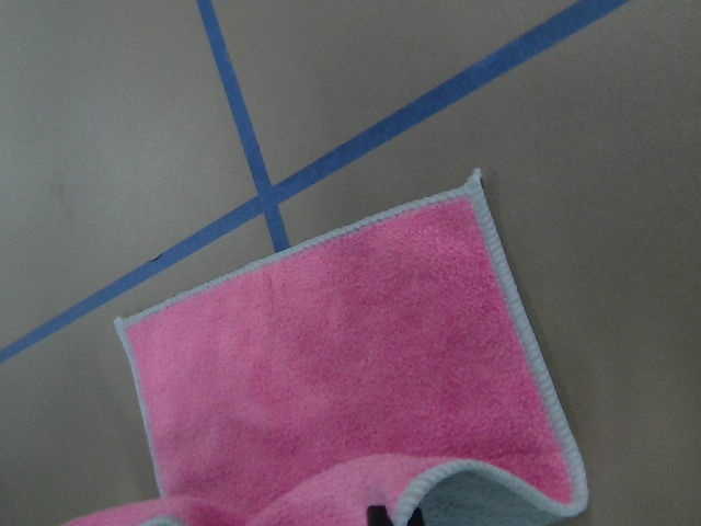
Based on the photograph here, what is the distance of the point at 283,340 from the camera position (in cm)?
25.9

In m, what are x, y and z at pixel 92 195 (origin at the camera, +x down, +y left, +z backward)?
(-0.045, 0.179, -0.350)

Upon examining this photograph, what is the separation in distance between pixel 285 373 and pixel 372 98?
14.2 centimetres

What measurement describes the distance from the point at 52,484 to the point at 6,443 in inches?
2.80

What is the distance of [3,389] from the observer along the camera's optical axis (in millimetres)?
414

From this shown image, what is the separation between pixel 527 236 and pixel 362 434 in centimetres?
11.6

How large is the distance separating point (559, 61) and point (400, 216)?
0.087 m

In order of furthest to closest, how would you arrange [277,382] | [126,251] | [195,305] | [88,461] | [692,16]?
[88,461] > [126,251] > [195,305] > [277,382] > [692,16]

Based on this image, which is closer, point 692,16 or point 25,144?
point 692,16

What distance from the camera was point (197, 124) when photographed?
0.970 feet

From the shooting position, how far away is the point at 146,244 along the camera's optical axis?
320 mm

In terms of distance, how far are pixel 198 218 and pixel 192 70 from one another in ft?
0.288

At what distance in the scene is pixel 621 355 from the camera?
0.599 ft

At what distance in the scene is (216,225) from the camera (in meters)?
0.288

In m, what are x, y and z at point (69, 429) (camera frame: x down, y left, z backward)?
(0.122, 0.204, -0.365)

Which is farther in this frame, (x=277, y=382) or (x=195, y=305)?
(x=195, y=305)

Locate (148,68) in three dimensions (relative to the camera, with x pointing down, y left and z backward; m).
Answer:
(-0.122, 0.128, -0.319)

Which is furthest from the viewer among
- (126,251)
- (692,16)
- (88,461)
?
(88,461)

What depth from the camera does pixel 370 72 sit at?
23.6 cm

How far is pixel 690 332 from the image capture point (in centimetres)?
17.2

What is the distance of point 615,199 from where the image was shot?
184 mm

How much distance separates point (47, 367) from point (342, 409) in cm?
26.5

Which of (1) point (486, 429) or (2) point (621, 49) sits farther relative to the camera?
(1) point (486, 429)
